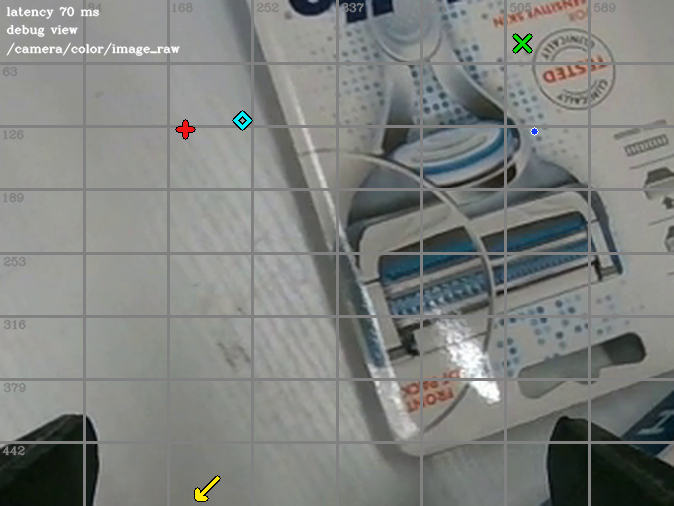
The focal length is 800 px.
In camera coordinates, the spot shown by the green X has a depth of 23 cm.
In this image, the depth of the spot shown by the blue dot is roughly 22 cm.
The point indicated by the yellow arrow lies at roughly 21 cm from the camera.
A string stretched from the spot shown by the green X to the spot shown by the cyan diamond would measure 8 cm.
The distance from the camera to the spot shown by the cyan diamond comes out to 24 cm.
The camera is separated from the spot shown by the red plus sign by 23 cm.
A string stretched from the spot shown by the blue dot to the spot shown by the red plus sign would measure 10 cm.
